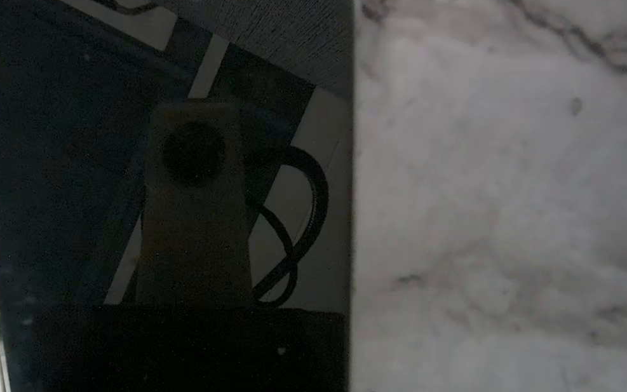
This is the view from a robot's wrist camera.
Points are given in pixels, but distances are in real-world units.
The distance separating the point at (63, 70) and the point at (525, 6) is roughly 86 millimeters.
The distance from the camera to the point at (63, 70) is 73 millimeters.
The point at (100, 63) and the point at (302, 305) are 59 millimeters apart.
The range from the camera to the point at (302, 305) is 86 millimeters.
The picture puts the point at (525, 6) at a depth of 96 millimeters.
